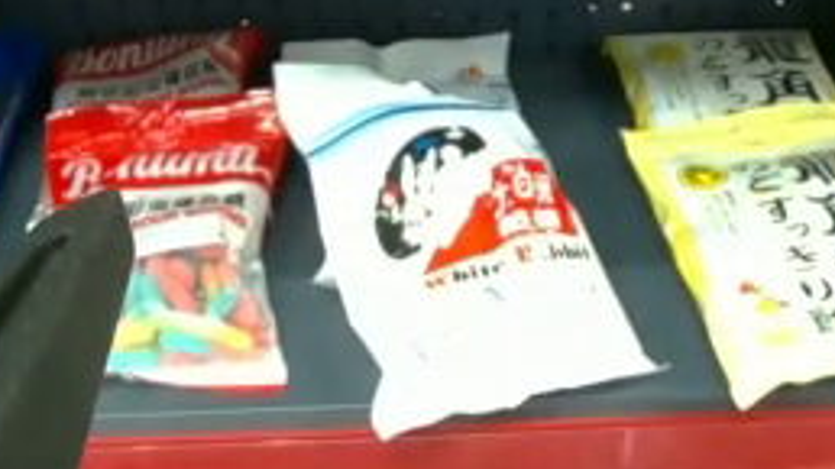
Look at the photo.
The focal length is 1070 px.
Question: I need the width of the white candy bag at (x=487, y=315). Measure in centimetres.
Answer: Looks like 11.0cm.

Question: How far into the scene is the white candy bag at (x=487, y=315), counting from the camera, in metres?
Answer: I'd say 0.457m.

